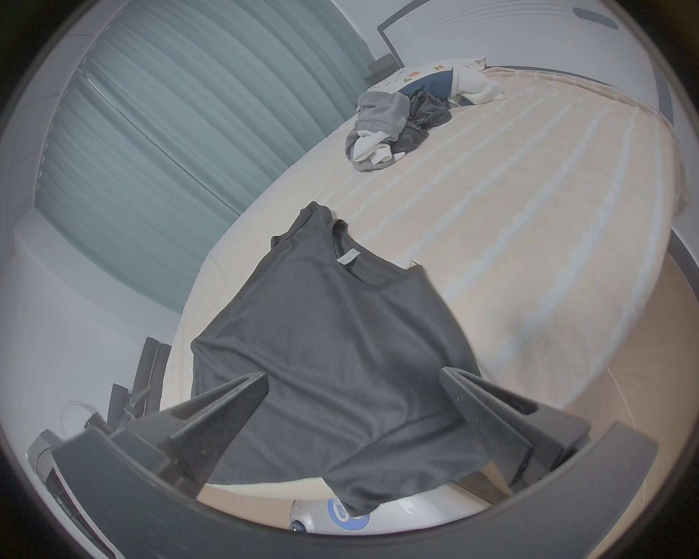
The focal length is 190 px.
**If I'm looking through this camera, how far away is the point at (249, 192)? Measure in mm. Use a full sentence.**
The point at (249, 192) has a depth from the camera of 1333 millimeters.

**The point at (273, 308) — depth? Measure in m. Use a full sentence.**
The distance between the lens and the point at (273, 308) is 0.331 meters.

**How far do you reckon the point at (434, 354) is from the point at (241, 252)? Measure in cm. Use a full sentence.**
In the real scene, the point at (434, 354) and the point at (241, 252) are separated by 73.3 centimeters, point to point.

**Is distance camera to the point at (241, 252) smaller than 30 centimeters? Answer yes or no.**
no

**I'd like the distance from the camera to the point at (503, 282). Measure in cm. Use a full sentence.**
The camera is separated from the point at (503, 282) by 14.8 centimeters.

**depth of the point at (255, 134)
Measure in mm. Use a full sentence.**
The camera sees the point at (255, 134) at a depth of 1071 millimeters.

